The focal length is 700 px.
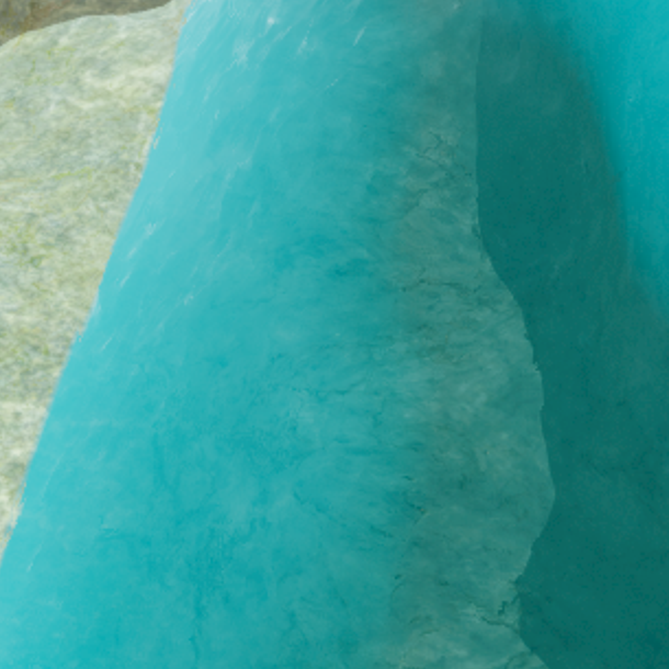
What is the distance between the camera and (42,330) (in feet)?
53.7

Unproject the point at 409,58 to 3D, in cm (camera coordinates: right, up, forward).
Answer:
(212, 758, 1880)

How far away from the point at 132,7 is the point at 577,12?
1446 centimetres

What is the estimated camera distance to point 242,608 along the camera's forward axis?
492 inches

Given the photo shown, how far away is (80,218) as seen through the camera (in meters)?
17.4

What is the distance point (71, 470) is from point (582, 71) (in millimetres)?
13221

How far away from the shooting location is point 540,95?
16.1 meters

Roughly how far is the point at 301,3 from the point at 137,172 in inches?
303

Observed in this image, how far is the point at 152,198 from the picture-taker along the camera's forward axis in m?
17.4

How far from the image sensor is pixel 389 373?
14.0 m

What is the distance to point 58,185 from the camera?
59.1 ft

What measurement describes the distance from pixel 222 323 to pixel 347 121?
246 inches

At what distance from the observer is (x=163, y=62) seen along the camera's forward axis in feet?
65.2

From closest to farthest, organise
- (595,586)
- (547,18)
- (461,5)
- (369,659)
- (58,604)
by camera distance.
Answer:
(369,659) → (595,586) → (58,604) → (547,18) → (461,5)

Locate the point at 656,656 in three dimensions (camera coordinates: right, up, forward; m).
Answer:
(5.90, -5.83, 12.41)

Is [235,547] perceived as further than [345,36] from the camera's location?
No

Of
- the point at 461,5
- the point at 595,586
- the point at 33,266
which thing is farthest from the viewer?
the point at 461,5

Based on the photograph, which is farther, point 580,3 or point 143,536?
point 143,536

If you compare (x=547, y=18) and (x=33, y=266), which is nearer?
(x=547, y=18)

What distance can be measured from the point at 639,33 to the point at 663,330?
458cm

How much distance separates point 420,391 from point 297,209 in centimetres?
548

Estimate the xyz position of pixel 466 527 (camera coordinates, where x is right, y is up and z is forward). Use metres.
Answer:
(2.51, -3.56, 12.96)

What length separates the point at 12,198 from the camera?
17.8 m
